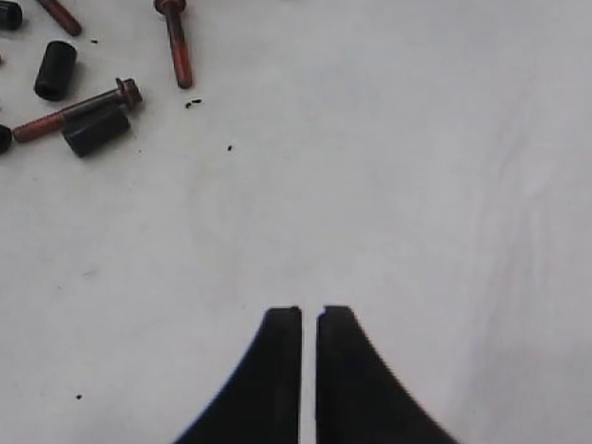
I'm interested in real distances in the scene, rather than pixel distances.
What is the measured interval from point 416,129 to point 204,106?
124 millimetres

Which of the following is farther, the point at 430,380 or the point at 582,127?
the point at 582,127

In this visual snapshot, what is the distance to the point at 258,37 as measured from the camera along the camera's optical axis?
15.65 inches

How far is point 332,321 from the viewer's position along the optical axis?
0.109 m

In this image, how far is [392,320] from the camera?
310 mm

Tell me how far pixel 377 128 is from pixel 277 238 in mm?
89

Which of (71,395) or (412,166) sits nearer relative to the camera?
(71,395)

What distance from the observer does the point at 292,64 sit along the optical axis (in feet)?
1.267

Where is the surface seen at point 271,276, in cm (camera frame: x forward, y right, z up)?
(32.2, -1.2, -2.7)

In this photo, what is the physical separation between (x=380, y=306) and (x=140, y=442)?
12.4 centimetres

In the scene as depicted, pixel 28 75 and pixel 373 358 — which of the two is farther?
pixel 28 75

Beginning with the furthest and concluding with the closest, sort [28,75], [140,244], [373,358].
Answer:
[28,75]
[140,244]
[373,358]

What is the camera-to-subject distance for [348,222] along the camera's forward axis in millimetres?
335

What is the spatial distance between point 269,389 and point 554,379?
0.245m

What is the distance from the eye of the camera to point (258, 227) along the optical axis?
13.17 inches

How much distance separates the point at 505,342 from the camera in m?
0.304

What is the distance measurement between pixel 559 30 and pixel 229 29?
8.20 inches

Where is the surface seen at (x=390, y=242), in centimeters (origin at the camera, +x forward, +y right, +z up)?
(32.9, 4.8, -1.0)

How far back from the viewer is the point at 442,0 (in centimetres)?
41.0

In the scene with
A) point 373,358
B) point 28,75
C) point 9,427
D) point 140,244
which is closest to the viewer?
point 373,358

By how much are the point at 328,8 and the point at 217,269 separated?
0.632 ft

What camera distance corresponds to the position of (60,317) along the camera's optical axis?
0.314 m

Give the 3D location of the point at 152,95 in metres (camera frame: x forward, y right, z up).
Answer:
(0.376, -0.085, 0.075)
